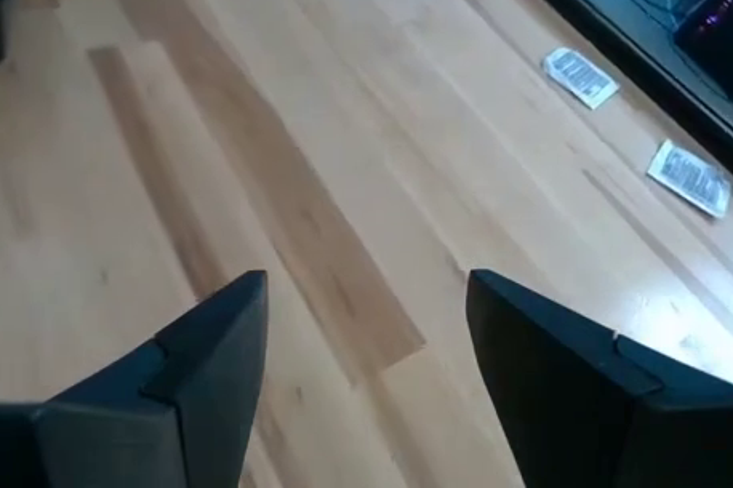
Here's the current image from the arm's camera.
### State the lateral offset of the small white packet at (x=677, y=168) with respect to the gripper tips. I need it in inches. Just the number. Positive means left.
-9.7

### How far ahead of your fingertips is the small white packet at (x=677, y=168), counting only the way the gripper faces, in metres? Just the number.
0.268

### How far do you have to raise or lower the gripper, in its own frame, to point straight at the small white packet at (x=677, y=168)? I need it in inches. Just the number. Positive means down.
2.2

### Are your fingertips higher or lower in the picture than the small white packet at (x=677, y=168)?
lower

